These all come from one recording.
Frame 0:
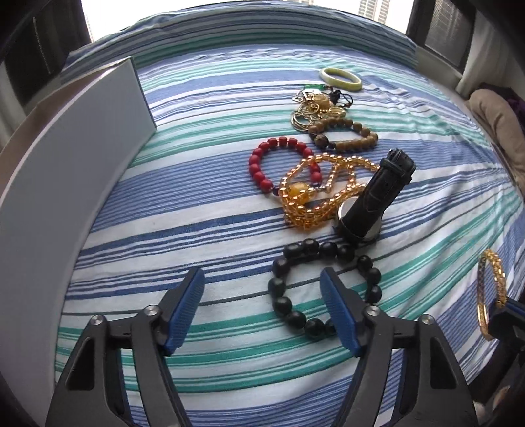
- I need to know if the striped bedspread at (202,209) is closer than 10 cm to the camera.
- No
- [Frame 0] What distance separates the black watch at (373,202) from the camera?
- Seen from the camera, the black watch at (373,202) lies at a depth of 9.7 cm.
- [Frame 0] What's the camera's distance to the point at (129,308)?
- The range from the camera to the point at (129,308) is 10.6 cm.
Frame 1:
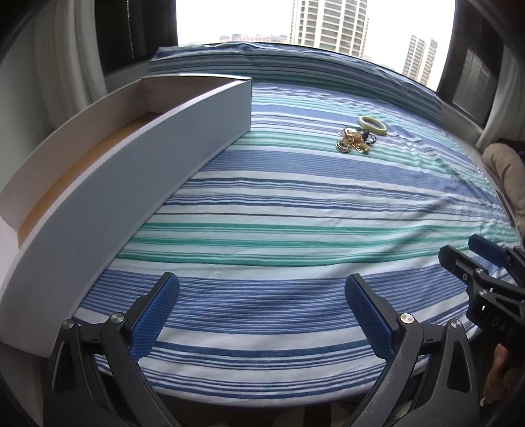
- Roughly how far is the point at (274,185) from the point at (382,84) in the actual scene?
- The point at (382,84) lies at a distance from the point at (274,185) of about 62.6 cm.
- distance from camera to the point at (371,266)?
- In camera coordinates, the point at (371,266) has a depth of 17.8 cm.
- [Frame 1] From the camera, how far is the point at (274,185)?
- Looking through the camera, the point at (274,185) is about 24.1 cm away.
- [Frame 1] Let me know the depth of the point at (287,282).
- The point at (287,282) sits 16.9 cm from the camera.
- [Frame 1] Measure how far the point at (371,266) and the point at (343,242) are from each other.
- In the real scene, the point at (371,266) and the point at (343,242) are separated by 4.0 cm, point to point.
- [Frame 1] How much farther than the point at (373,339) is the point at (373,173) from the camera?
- Seen from the camera, the point at (373,173) lies further off than the point at (373,339) by about 20.2 cm.
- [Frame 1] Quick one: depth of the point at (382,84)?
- The point at (382,84) has a depth from the camera of 48.5 cm.
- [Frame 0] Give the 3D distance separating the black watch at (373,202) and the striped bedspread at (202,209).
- Straight-line distance, the black watch at (373,202) to the striped bedspread at (202,209): 11.2 cm.
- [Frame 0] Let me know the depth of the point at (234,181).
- In camera coordinates, the point at (234,181) has a depth of 15.4 cm.
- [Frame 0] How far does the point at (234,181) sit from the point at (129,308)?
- The Euclidean distance from the point at (129,308) to the point at (234,181) measures 12.3 cm.
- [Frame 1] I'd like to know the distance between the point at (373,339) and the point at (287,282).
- The segment joining the point at (373,339) and the point at (287,282) has a length of 10.5 cm.
